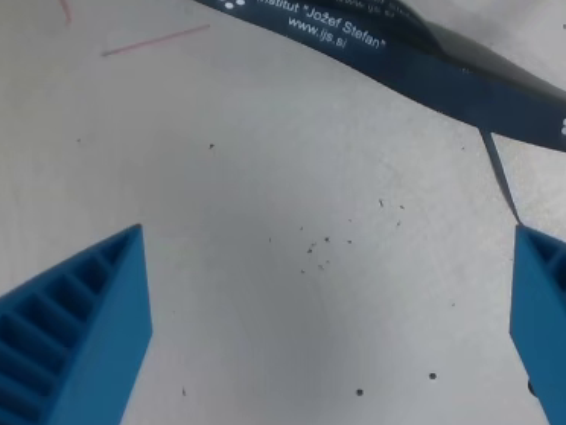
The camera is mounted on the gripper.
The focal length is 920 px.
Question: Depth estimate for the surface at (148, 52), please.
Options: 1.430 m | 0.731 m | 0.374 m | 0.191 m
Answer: 0.374 m

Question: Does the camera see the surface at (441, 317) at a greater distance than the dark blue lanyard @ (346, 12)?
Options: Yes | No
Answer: Yes

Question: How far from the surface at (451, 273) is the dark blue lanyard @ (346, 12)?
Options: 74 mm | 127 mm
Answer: 127 mm

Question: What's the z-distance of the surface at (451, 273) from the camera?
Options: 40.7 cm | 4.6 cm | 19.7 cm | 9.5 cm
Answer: 40.7 cm

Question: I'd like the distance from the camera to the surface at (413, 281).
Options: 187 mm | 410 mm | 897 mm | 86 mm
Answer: 410 mm

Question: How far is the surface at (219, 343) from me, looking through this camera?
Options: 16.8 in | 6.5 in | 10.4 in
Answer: 16.8 in

